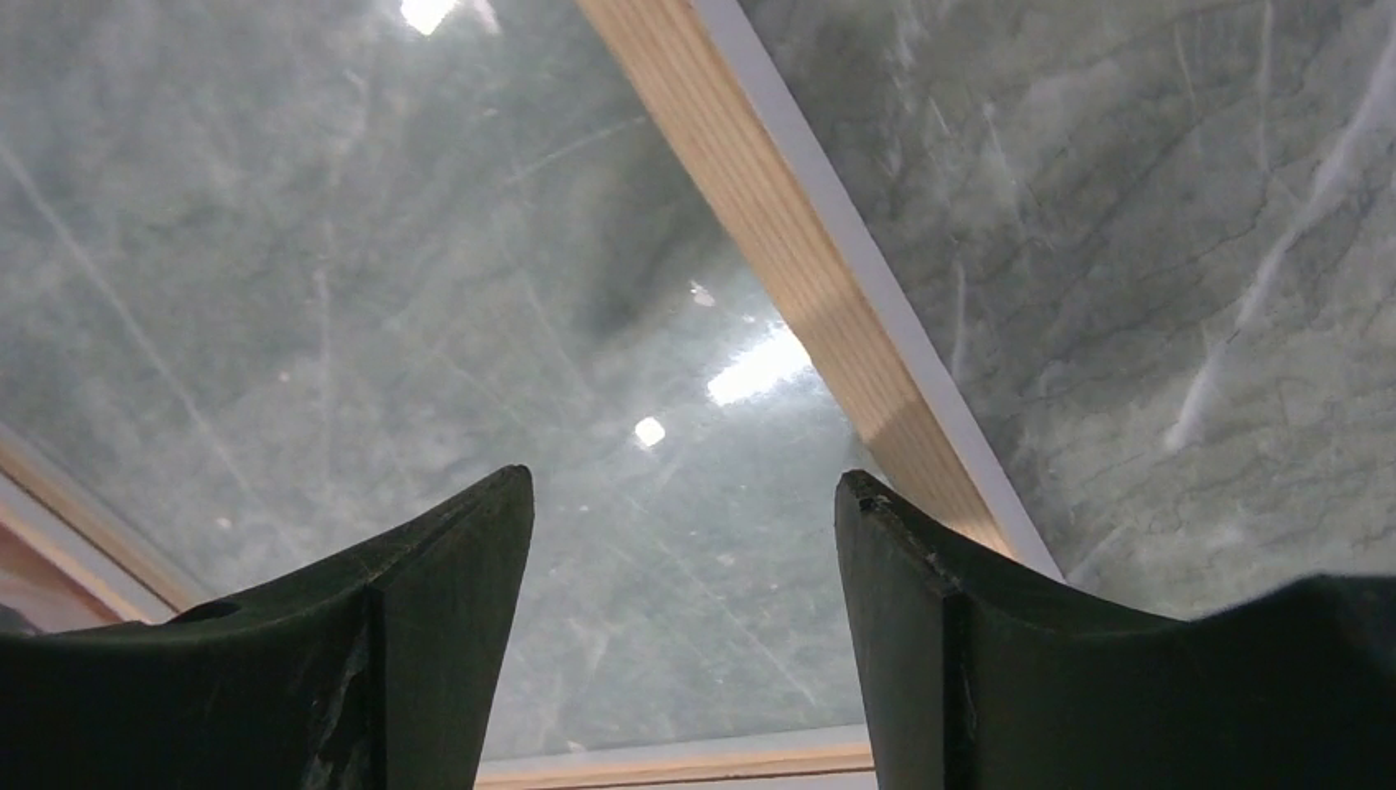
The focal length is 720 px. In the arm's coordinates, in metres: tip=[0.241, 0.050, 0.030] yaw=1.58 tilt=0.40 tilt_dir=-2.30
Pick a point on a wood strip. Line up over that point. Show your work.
Wood strip: at (807, 264)
Spot straight below the gripper: (718, 415)
Error right in the picture: about 0.019 m
Error up in the picture: about 0.045 m
Picture right, in the arm's axes = (cos(yaw), sin(yaw)) = (cos(1.58), sin(1.58)) = (-0.009, 1.000)
Picture up, in the arm's axes = (-sin(yaw), cos(yaw)) = (-1.000, -0.009)
Move = error right * picture right + error up * picture up = 0.019 * (-0.009, 1.000) + 0.045 * (-1.000, -0.009) = (-0.045, 0.019) m
Goal = tip + move = (0.241, 0.050) + (-0.045, 0.019) = (0.196, 0.069) m
Length of the move = sqrt((-0.045)^2 + 0.019^2) = 0.049 m
Lined up before moving (within 0.02 m)? 0.049 >= 0.02, so no
